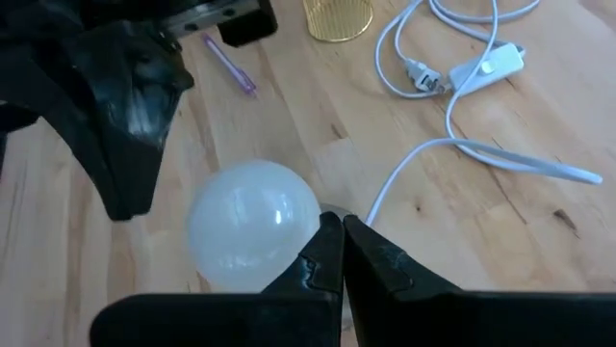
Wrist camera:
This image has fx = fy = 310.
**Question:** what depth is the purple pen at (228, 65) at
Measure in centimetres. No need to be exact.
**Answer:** 37 cm.

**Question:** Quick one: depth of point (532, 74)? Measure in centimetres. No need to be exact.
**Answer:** 28 cm.

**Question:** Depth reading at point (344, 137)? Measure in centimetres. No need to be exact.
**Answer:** 30 cm.

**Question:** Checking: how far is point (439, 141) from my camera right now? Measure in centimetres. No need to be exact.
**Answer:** 27 cm.

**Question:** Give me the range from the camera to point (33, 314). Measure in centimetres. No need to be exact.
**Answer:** 29 cm.

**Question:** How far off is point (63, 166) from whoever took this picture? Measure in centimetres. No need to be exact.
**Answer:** 37 cm.

